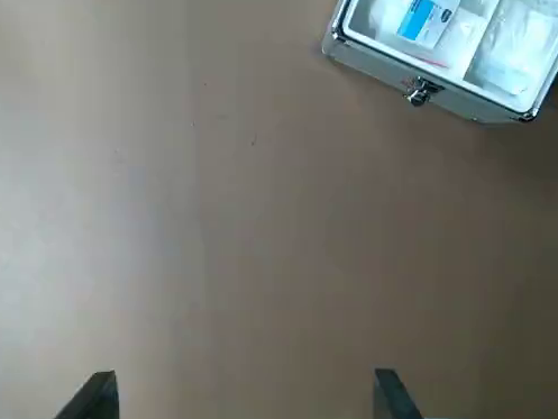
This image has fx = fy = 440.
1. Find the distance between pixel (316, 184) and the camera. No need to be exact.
0.61 m
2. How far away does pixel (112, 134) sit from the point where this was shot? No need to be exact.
0.60 m
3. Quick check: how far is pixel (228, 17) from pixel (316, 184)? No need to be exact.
0.25 m
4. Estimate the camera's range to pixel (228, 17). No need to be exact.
0.57 m
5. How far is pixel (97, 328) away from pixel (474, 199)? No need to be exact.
0.59 m
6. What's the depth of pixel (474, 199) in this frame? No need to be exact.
0.62 m
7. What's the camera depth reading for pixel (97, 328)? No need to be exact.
0.65 m
